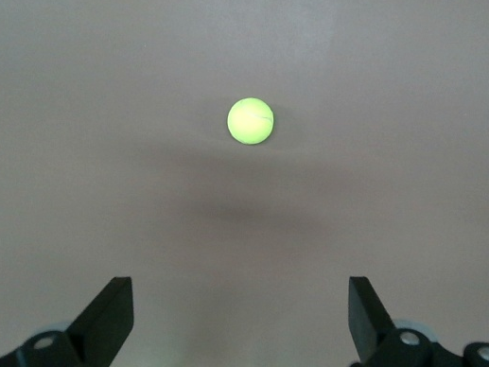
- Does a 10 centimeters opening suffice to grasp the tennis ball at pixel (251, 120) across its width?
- Yes.
